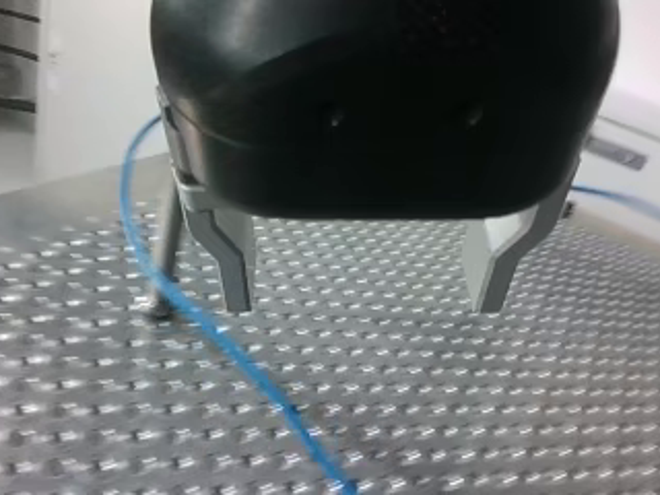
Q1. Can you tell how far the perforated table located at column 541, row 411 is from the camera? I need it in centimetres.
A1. About 33 cm.

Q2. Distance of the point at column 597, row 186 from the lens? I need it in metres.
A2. About 1.07 m.

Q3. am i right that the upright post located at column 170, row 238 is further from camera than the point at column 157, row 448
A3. Yes.

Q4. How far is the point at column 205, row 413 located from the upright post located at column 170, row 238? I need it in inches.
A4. About 3 in.

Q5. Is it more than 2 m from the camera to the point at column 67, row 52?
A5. No.

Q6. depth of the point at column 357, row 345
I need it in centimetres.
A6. About 34 cm.

